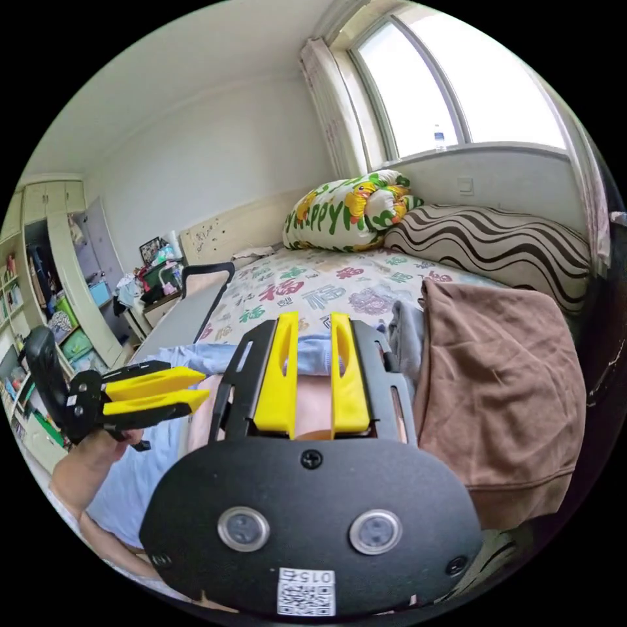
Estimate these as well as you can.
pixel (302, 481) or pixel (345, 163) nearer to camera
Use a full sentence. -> Of pixel (302, 481) and pixel (345, 163), the shallower in depth is pixel (302, 481).
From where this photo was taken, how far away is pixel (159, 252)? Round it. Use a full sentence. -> Pixel (159, 252) sits 166 cm from the camera.
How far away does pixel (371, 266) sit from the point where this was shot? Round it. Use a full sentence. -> The camera sees pixel (371, 266) at a depth of 88 cm.
